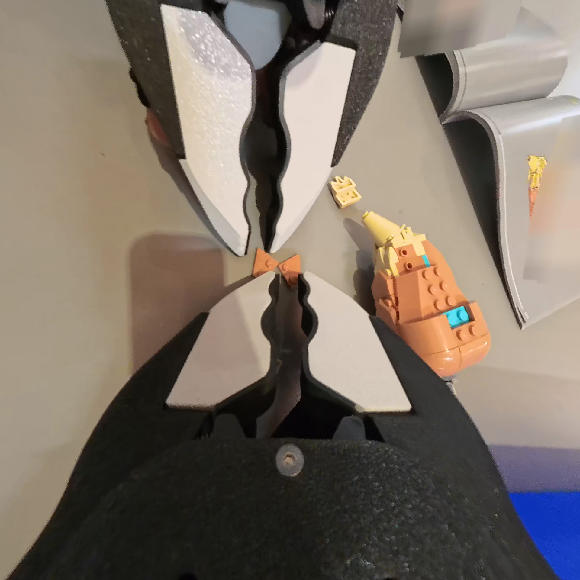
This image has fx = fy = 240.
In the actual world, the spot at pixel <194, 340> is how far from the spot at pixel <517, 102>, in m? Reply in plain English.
The 3D distance between the spot at pixel <194, 340> and the spot at pixel <517, 102> comes to 0.302 m.
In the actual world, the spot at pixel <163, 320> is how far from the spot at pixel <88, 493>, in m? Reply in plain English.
The 3D distance between the spot at pixel <163, 320> and the spot at pixel <88, 493> comes to 0.090 m.
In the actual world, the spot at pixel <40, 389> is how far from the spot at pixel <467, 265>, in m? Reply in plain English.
The 3D distance between the spot at pixel <40, 389> and the spot at pixel <467, 265> comes to 0.273 m.
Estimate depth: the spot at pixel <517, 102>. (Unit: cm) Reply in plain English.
The distance between the lens and the spot at pixel <517, 102> is 20.0 cm.
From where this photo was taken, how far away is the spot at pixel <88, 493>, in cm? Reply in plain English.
The depth of the spot at pixel <88, 493> is 4.8 cm.
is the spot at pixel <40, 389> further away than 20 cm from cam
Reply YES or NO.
NO.
